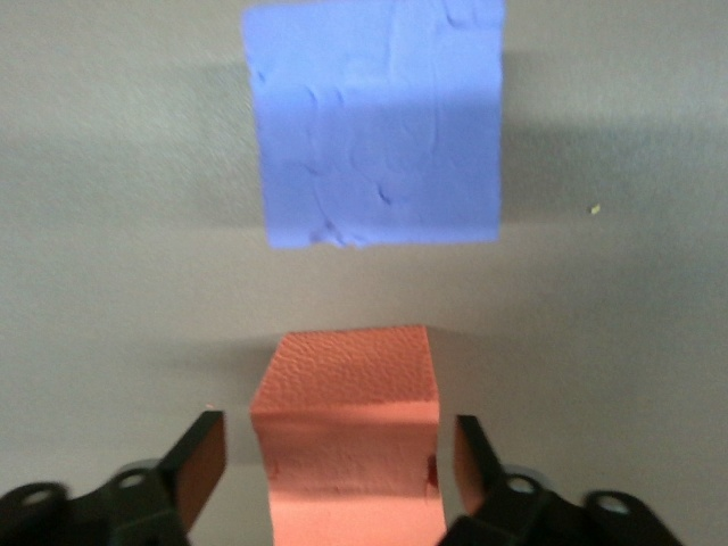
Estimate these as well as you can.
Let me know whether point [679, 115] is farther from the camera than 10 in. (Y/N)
N.

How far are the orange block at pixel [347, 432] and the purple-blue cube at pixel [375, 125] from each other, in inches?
roughly 3.5 in

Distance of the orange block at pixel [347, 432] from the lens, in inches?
Close to 5.2 in.

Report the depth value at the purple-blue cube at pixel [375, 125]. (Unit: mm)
I'd estimate 105 mm.

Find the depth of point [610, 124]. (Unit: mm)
159 mm, roughly.

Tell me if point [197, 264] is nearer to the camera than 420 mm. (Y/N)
Y.

